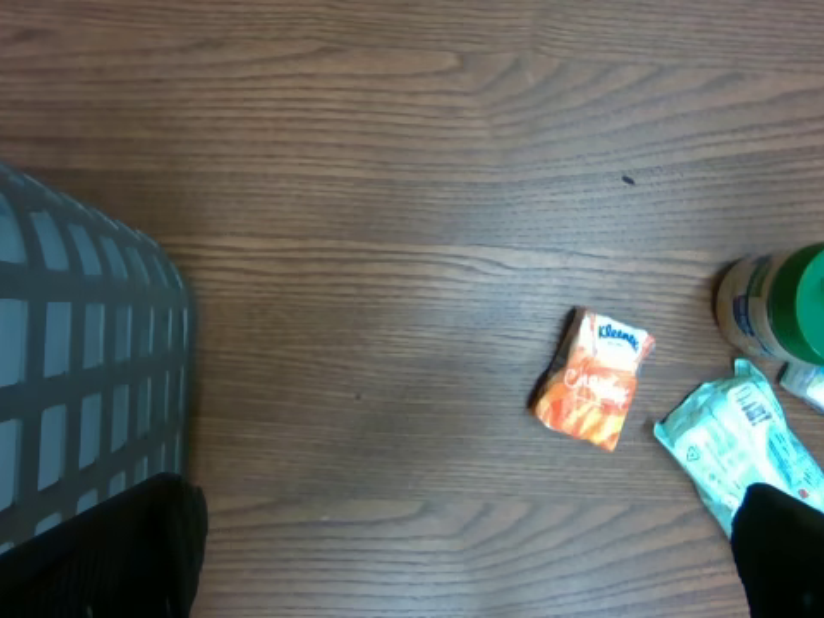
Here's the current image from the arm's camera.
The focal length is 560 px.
[INFO] nearest fingertip candidate the green-lidded jar at x=819, y=301 vs the grey basket at x=57, y=315: the grey basket
[INFO] distance from fingertips to the orange tissue pack at x=584, y=402: 24 centimeters
